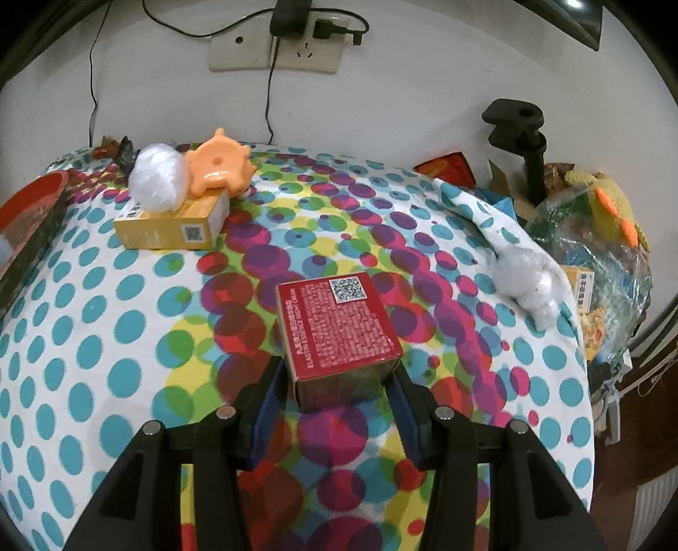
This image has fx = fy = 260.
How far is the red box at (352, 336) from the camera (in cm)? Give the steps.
True span ≈ 4.2 cm
Edge pixels: (284, 350), (394, 329)
Apparent span = √((394 - 284)² + (350 - 329)²) = 112 px
Distance from the camera = focal length × true span / apparent span = 260 × 4.2 / 112 = 9.8 cm
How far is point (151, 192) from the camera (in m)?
0.126
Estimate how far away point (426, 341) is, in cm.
15.2
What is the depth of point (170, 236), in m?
0.160
